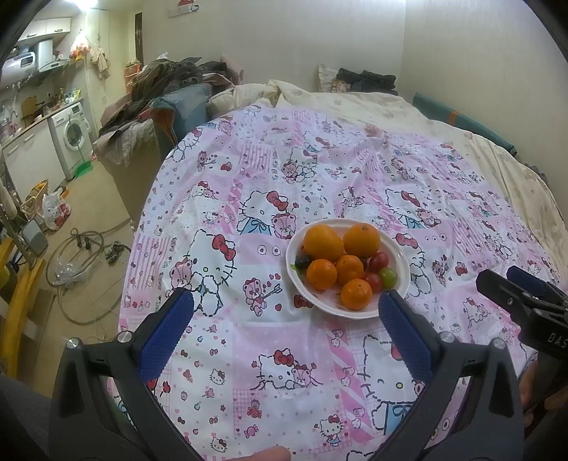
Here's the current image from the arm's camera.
Prompt: What is the depth value of the dark grape at column 303, row 261?
Response: 311 mm.

Prompt: Which one is deeper in the image, the oranges at column 323, row 244 or the surface at column 162, row 88?
Response: The surface at column 162, row 88.

Prompt: For this image, determine the depth of the surface at column 366, row 63.
Response: 1289 mm.

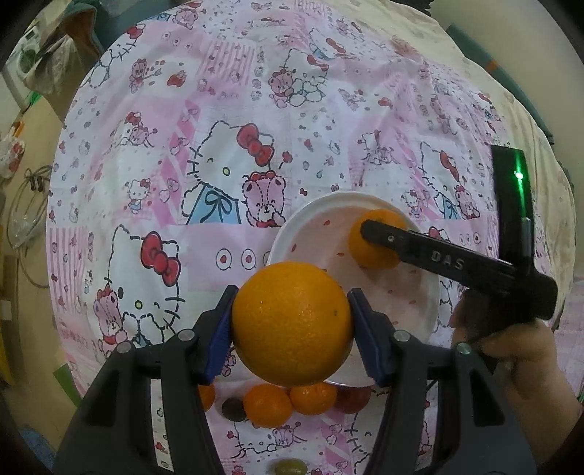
Prompt: What is the depth value of the white plate at column 328, row 199?
Response: 226 mm.

Prompt: Which one is deeper in the image, the dark fruit at column 233, row 407 or the pink cartoon-cat sheet at column 218, row 145?
Response: The pink cartoon-cat sheet.

Prompt: For this image, determine the depth of the red fruit at column 352, row 398.
Response: 168 mm.

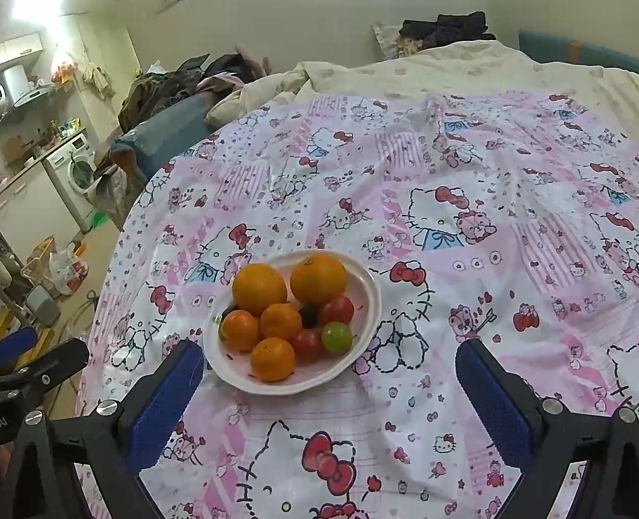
Prompt: What is the depth value of the bed at column 517, row 243?
Response: 301 mm.

Prompt: Which one is deeper in the image, the surface at column 207, row 158 or the surface at column 182, row 82?
Response: The surface at column 182, row 82.

Prompt: For this image, determine the depth of the surface at column 370, row 32.
Response: 1271 mm.

